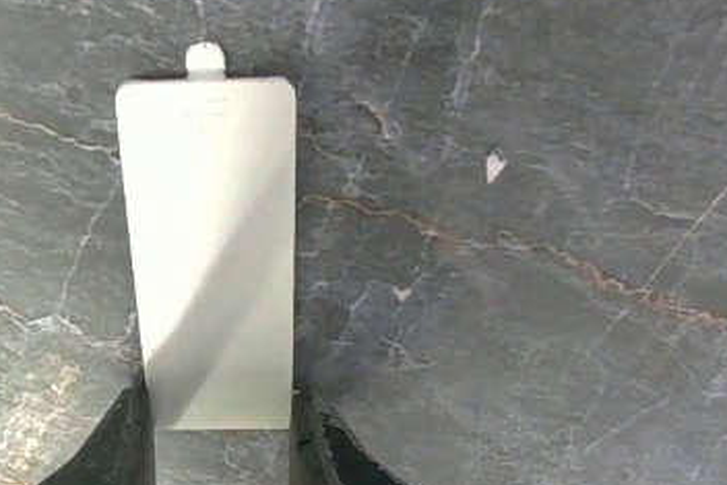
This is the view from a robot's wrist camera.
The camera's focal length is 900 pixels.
The camera is separated from the long white plastic strip by 4.8 inches.
To grasp the long white plastic strip, the gripper must open about 0.9 inches.
